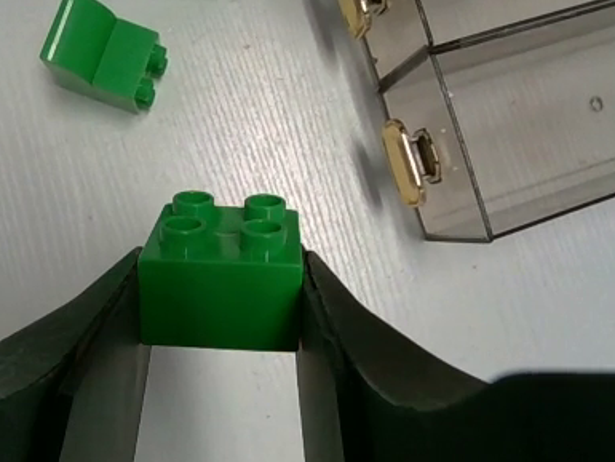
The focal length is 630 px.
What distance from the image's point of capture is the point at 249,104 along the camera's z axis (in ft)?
0.978

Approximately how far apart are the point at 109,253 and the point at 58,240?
2.4cm

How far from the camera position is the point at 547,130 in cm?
32.8

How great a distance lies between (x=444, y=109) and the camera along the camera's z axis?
24.7cm

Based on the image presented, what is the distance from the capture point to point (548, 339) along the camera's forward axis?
1.065 ft

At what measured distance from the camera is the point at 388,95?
29.7cm

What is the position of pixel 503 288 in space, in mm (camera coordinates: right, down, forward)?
(96, 28, 321)

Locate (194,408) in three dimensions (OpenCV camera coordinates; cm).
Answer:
(-5.3, 8.1, 28.9)

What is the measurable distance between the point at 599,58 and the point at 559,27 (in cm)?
6.2

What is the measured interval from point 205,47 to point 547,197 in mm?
187

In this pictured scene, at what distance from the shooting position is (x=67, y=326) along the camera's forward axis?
0.305 ft

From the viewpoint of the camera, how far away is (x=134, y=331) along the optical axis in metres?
0.118

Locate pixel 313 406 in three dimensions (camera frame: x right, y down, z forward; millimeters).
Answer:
(1, 29, 105)

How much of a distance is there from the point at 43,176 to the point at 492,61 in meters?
0.229

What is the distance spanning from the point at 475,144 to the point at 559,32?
66 millimetres

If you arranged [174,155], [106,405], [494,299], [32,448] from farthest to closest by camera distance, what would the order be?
[494,299], [174,155], [106,405], [32,448]

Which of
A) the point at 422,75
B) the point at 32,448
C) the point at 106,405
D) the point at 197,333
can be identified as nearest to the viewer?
the point at 32,448

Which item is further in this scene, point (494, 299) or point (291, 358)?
point (494, 299)

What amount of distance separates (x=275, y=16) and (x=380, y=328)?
238 mm

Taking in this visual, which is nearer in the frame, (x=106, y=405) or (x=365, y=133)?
(x=106, y=405)

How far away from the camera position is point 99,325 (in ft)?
0.310

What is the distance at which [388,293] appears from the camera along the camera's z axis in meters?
0.309

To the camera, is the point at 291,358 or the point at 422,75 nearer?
the point at 422,75
